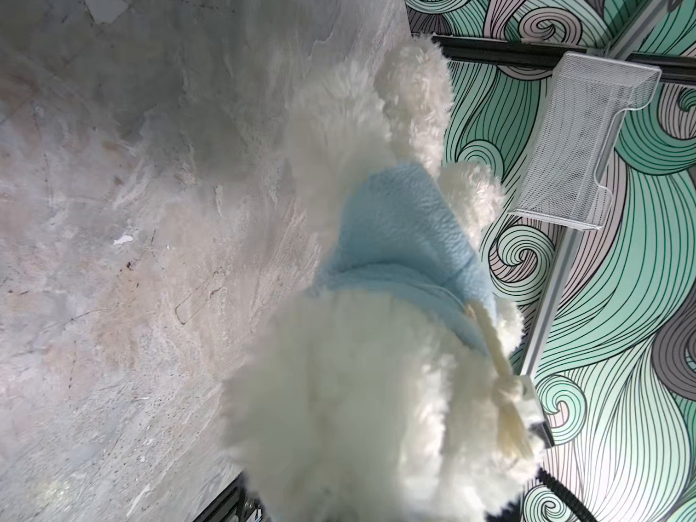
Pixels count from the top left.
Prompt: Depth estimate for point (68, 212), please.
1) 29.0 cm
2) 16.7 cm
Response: 2) 16.7 cm

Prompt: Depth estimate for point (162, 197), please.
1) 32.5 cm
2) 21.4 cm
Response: 2) 21.4 cm

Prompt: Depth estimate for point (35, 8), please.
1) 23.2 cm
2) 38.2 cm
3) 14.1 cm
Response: 3) 14.1 cm

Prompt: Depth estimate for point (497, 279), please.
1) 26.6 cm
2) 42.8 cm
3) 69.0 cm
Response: 3) 69.0 cm

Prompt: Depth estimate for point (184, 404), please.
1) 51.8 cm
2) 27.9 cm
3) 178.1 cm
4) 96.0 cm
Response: 2) 27.9 cm

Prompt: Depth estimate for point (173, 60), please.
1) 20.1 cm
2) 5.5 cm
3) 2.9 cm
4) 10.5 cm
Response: 1) 20.1 cm

